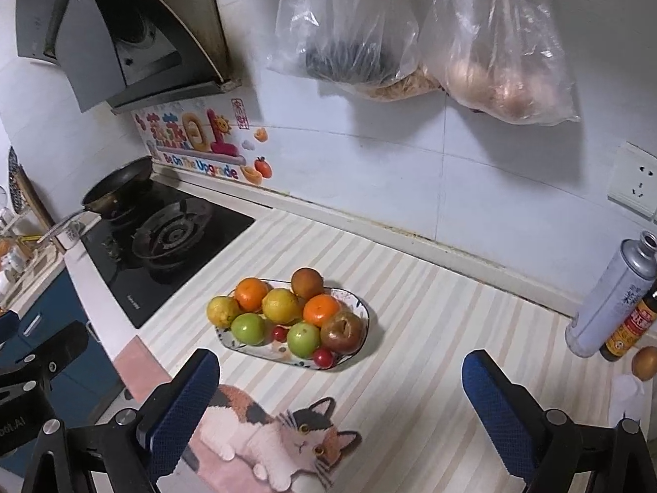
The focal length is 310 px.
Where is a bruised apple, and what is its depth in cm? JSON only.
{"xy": [342, 330], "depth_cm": 42.9}
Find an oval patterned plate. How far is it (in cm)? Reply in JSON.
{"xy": [274, 350], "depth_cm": 48.6}
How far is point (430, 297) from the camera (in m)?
0.54
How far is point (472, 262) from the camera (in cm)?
53.1
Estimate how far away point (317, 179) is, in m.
0.64
